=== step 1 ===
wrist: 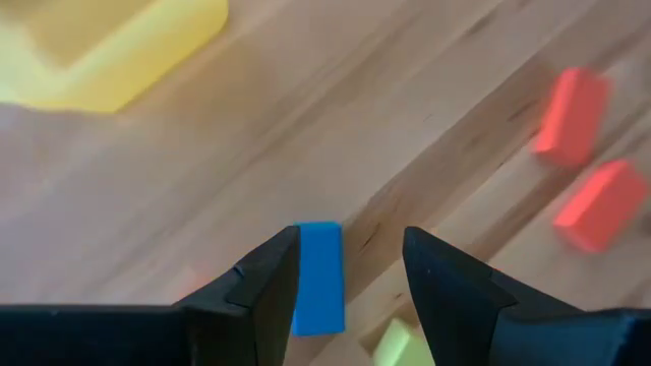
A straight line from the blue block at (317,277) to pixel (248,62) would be 14.0 cm long.
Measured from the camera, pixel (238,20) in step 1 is 20.9 cm away.
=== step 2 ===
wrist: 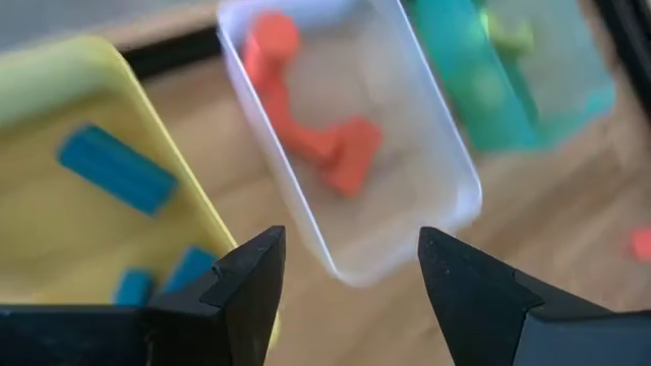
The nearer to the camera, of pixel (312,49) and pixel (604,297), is pixel (312,49).
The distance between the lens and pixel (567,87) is 33.1 cm.
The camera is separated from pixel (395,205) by 28.2 cm.
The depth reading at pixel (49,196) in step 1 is 19.9 cm.
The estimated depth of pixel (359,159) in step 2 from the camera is 25.7 cm.
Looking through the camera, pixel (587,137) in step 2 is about 38.2 cm away.
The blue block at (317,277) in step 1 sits 18.7 cm from the camera.
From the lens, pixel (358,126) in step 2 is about 26.0 cm away.
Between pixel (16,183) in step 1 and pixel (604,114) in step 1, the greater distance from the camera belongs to pixel (604,114) in step 1.
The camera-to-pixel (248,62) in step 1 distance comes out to 21.0 cm.
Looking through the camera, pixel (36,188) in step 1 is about 19.9 cm away.
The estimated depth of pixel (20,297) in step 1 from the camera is 19.8 cm.
